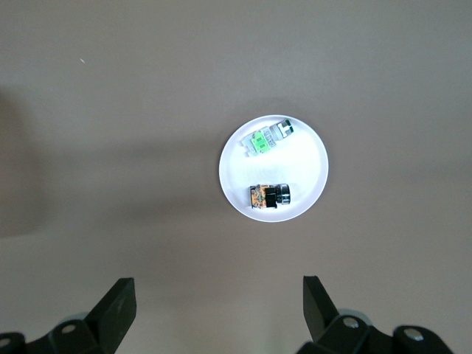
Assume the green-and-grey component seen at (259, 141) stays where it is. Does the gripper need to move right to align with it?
yes
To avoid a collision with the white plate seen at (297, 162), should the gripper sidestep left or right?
left
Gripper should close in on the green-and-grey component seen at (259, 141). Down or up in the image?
up
